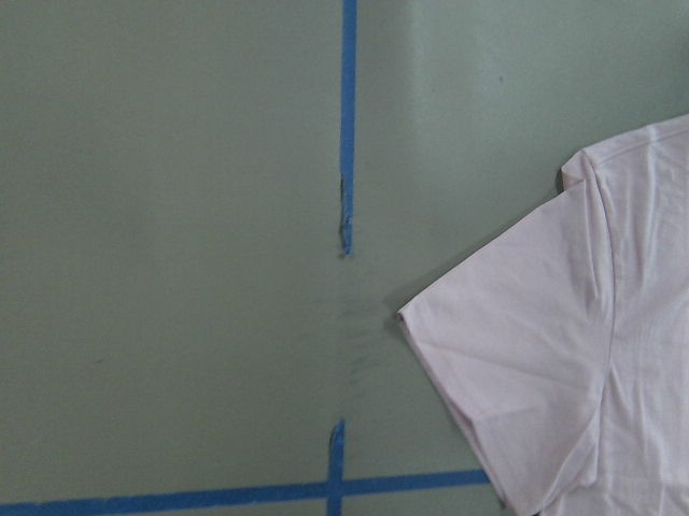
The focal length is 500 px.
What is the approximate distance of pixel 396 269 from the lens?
33.8 centimetres

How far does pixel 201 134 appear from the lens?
1.017 feet

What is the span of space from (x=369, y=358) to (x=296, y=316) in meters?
0.056

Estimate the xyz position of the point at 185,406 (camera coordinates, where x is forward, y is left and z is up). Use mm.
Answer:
(294, 94, -86)

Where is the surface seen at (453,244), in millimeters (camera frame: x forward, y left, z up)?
(352, -76, 12)

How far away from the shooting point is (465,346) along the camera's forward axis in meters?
0.347

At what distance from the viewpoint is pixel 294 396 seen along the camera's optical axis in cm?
31.2

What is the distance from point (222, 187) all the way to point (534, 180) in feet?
0.746

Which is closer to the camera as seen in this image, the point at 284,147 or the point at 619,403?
the point at 284,147

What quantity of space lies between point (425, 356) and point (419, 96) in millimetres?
182

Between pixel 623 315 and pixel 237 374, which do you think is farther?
pixel 623 315

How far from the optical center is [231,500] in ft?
0.976

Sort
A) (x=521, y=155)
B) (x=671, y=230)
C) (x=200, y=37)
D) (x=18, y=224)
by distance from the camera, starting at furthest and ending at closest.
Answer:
1. (x=671, y=230)
2. (x=521, y=155)
3. (x=200, y=37)
4. (x=18, y=224)

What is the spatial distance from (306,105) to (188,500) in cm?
25.3

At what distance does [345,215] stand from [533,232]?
14.5cm

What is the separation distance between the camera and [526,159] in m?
0.374

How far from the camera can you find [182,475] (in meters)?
0.290

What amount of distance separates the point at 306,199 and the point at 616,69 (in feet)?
0.928

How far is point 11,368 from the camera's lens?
271 mm

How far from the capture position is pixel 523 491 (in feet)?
1.148

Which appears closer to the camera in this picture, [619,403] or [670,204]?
[619,403]

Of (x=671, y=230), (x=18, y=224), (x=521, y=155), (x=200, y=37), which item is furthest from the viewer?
(x=671, y=230)

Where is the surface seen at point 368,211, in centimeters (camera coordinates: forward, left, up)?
(33.6, -1.6, 3.3)
